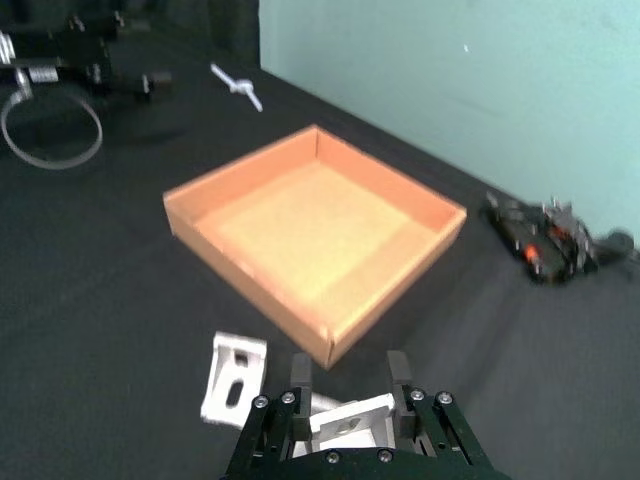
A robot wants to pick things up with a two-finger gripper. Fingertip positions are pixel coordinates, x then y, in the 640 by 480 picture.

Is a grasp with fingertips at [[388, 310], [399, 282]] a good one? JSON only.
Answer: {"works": false, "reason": "too_narrow"}

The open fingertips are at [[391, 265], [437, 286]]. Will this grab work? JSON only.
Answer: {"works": true}

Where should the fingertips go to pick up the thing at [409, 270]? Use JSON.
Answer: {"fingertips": [[377, 285], [410, 306]]}

